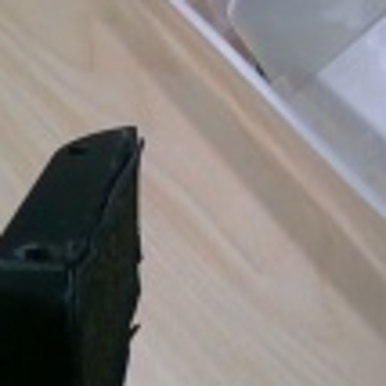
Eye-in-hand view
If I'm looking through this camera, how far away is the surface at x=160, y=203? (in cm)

27.6 centimeters from the camera.

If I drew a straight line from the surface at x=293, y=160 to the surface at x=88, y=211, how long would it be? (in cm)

I get 18.7 centimeters.

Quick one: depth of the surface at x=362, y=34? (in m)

0.268 meters from the camera.

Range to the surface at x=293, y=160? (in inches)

Maybe 10.4 inches.

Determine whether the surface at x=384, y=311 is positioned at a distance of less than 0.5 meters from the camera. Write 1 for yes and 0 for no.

1

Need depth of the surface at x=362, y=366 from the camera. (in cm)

It's about 23.1 centimeters away.

